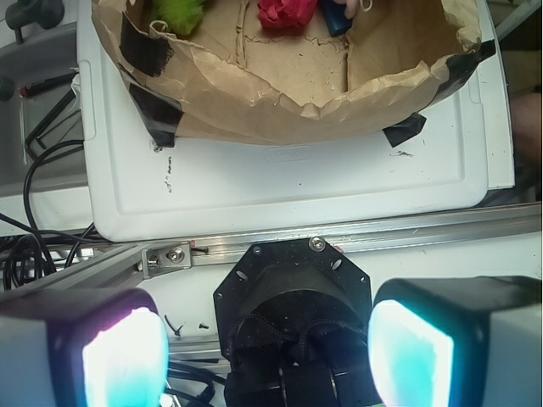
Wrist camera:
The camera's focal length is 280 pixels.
the spot at pixel 105,165 observed depth ... 0.30 m
range to the metal rail at 355,236 ... 0.29 m
closer one (the spot at pixel 355,157, the spot at pixel 37,145) ... the spot at pixel 355,157
the spot at pixel 458,100 z-depth ... 0.28 m
the spot at pixel 215,330 camera depth ... 0.32 m
